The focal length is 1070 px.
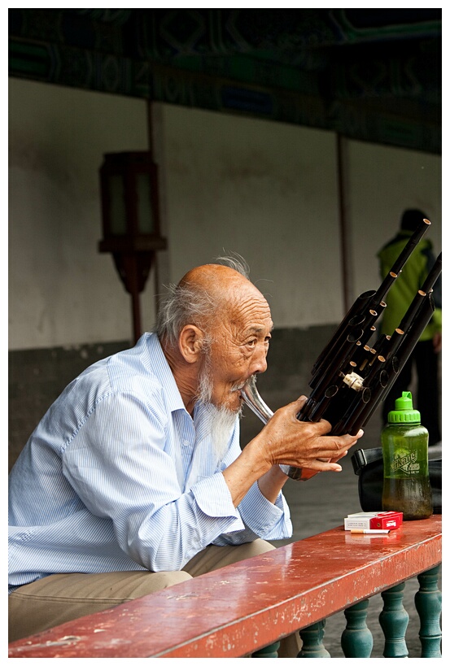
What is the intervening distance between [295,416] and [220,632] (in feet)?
2.51

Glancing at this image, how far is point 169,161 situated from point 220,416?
7741 millimetres

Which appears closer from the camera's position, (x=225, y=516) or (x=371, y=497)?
(x=225, y=516)

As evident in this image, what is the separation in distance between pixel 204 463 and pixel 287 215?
31.4ft

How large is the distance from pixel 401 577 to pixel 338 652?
146 cm

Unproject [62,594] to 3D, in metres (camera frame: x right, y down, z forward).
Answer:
(-0.35, 0.57, 2.31)

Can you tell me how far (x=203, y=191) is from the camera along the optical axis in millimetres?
10602

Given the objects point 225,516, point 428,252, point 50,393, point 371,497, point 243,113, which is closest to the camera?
point 225,516

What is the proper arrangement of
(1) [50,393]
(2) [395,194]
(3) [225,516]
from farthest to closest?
(2) [395,194], (1) [50,393], (3) [225,516]

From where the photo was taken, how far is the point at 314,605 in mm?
1936

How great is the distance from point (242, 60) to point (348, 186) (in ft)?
8.64

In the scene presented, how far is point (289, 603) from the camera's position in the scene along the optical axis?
1.86 meters

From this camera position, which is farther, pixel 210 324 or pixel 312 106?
pixel 312 106

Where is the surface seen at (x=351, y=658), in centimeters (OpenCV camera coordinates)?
(25, 64, 211)

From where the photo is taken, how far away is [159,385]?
8.02 feet

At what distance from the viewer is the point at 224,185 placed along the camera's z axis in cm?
1095

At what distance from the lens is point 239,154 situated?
11141 mm

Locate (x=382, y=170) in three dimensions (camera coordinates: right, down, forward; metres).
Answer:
(2.05, -2.12, 13.92)

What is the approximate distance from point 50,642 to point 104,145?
7.86m

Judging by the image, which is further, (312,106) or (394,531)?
(312,106)

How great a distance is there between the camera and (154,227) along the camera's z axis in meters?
7.75

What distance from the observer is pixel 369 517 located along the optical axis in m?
2.48

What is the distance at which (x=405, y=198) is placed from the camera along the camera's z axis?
575 inches
